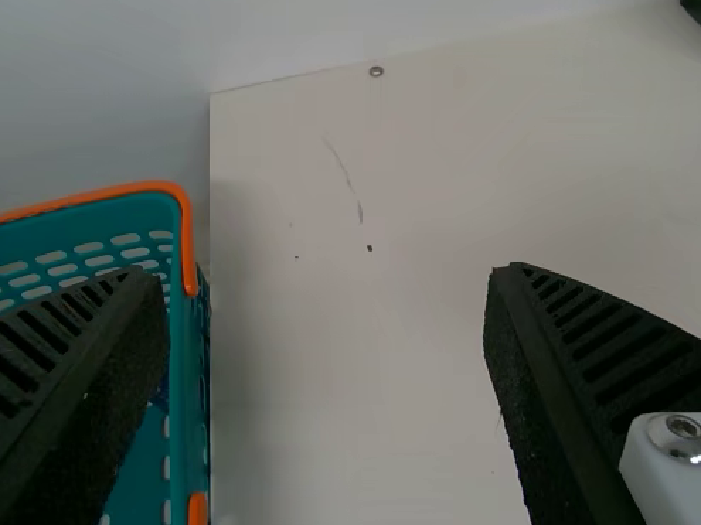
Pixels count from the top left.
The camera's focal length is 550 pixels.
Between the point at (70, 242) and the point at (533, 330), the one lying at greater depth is the point at (70, 242).
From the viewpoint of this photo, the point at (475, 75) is 51.4 centimetres away.
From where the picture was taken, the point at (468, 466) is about 34.1 centimetres away.
